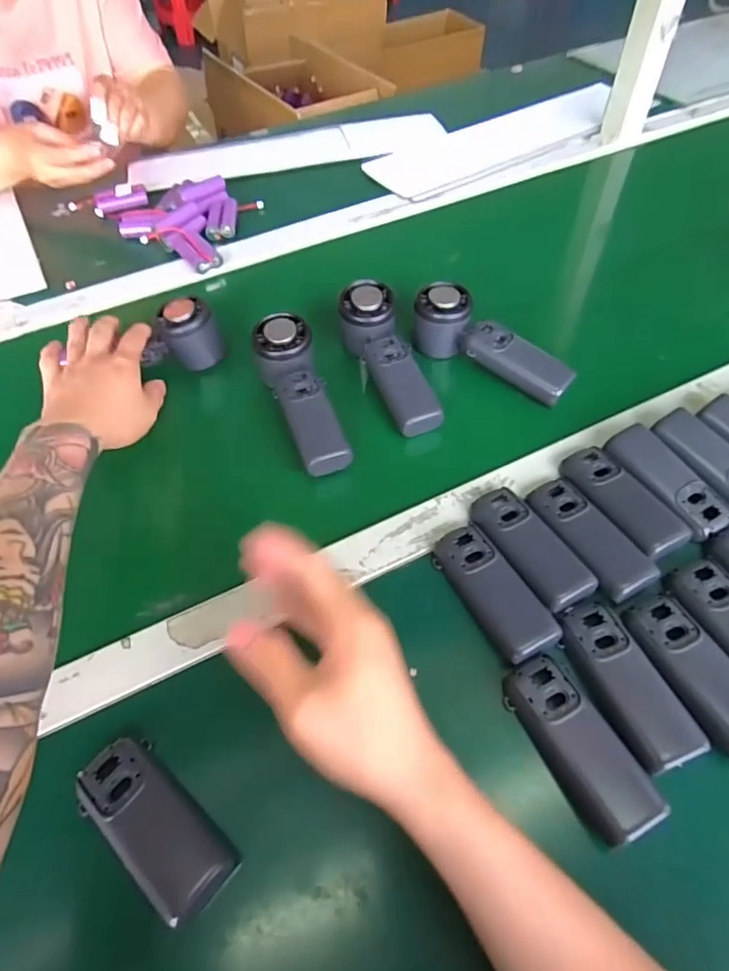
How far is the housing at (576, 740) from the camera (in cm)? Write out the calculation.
Edge pixels: (518, 666), (642, 835)
Actual span ≈ 12.8 cm
Span in pixels = √((642 - 518)² + (835 - 666)²) = 210 px
Focal length ≈ 540 px
Depth = focal length · actual span / span in pixels = 540 · 12.8 / 210 = 32.9 cm
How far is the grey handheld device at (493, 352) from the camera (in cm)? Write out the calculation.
Edge pixels: (414, 308), (574, 376)
Actual span ≈ 16.3 cm
Span in pixels = √((574 - 414)² + (376 - 308)²) = 174 px
Depth = focal length · actual span / span in pixels = 540 · 16.3 / 174 = 50.6 cm
